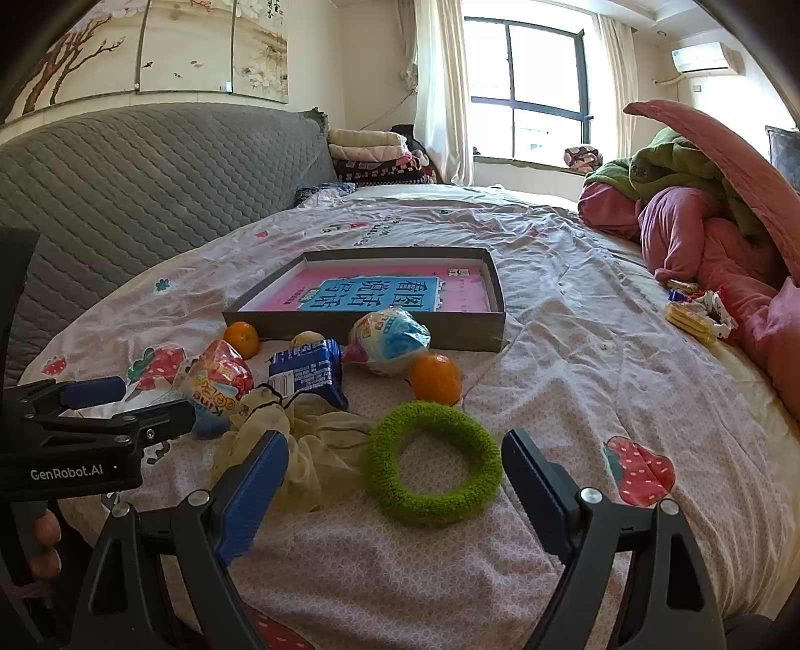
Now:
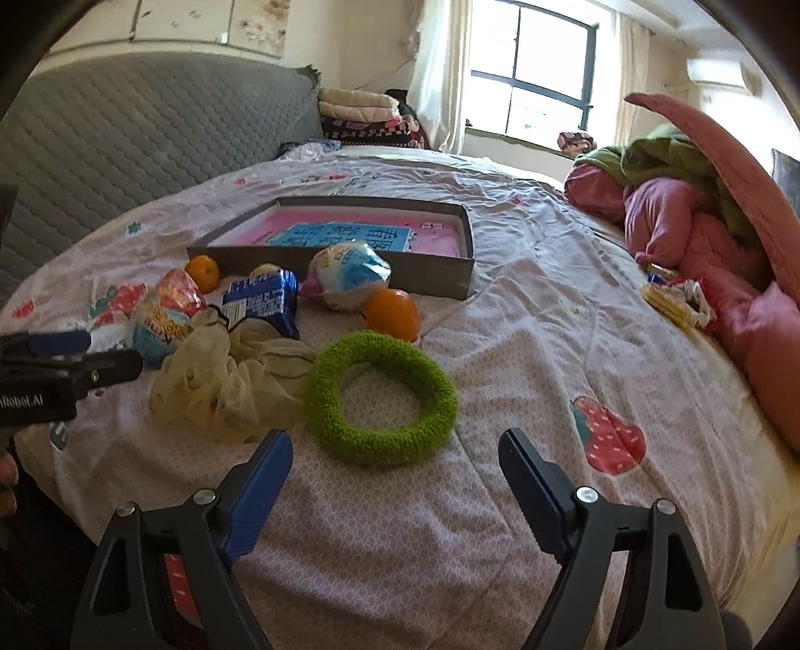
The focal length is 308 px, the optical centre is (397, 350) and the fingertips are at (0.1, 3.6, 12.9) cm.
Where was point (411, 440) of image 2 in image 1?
[464, 501]
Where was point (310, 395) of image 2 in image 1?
[370, 467]
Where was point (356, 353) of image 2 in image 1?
[408, 424]
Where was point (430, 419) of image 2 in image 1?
[480, 479]
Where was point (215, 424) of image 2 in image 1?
[279, 495]
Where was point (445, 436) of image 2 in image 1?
[494, 493]
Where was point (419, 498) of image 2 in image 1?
[473, 549]
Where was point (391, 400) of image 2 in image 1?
[441, 462]
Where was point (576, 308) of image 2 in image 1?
[604, 344]
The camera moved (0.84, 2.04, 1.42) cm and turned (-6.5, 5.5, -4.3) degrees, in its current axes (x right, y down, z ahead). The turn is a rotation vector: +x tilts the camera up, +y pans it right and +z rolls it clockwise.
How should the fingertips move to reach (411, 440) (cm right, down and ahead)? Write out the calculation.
Match in image 1: (464, 501)
Lens distortion: too large to triangulate
Depth by eye ≈ 13.2 cm
Right of the camera = (x - centre x) × depth / focal length = (411 - 397) × 13.2 / 308 = 0.6 cm
Down from the camera = (y - centre y) × depth / focal length = (440 - 350) × 13.2 / 308 = 3.9 cm
Offset = (right, down, depth) - fingertips = (0.6, 3.9, 13.2) - (0.1, 3.6, 12.9) = (0.5, 0.3, 0.3) cm
If I closed now, would that point be between the fingertips? yes
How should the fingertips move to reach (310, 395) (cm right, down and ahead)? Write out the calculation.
Match in image 1: (370, 467)
Lens distortion: too large to triangulate
Depth by eye ≈ 14.3 cm
Right of the camera ≈ -4.2 cm
Down from the camera ≈ 2.2 cm
Offset = (right, down, depth) - fingertips = (-4.2, 2.2, 14.3) - (0.1, 3.6, 12.9) = (-4.3, -1.4, 1.4) cm
If I closed now, would that point be between the fingertips? no
